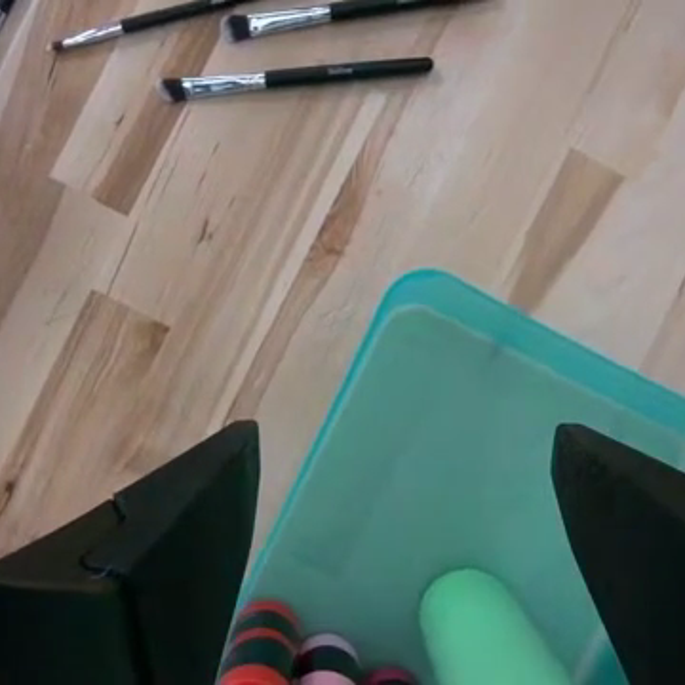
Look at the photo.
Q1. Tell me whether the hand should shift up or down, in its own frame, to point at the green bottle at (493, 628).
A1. Shift down.

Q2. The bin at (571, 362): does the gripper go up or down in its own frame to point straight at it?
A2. The gripper should go down.

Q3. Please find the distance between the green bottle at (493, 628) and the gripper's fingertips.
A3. My estimate: 17.8 cm.

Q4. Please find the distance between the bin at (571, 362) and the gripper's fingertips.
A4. My estimate: 22.7 cm.

